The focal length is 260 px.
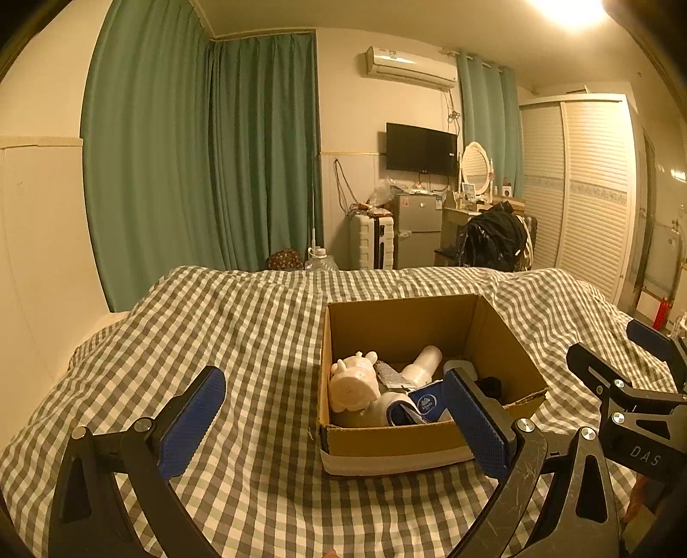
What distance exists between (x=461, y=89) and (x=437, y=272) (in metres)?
2.591

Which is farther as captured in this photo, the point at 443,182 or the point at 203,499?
the point at 443,182

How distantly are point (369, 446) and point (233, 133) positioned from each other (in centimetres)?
236.2

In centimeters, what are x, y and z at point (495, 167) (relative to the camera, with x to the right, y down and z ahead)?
(165.2, -128.2, 209.1)

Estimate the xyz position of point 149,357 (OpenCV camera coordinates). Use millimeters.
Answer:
(-204, 71, 236)

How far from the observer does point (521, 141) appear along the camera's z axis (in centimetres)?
198.0

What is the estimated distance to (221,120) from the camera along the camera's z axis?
1720mm

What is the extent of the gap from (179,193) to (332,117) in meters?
1.424

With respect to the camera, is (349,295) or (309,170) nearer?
(349,295)

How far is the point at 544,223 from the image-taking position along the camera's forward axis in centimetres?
200.4

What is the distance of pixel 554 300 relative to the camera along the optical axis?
1.203 feet

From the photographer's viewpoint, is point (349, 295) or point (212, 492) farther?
point (349, 295)

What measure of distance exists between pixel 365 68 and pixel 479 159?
1379 millimetres

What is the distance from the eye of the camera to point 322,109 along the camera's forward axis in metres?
1.842

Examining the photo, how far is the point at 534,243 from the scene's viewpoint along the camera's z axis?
2055 mm

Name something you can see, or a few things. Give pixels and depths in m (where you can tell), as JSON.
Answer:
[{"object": "TV", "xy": [421, 148], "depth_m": 1.991}, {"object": "box", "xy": [386, 442], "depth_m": 0.177}, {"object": "white figurine", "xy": [354, 384], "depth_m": 0.232}, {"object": "blue-and-white packet", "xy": [423, 404]}, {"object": "white bottle", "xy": [423, 365], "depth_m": 0.315}, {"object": "small tube", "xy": [388, 373], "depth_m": 0.284}]

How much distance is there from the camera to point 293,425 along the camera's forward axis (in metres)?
0.279

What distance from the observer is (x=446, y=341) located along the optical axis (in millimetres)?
358
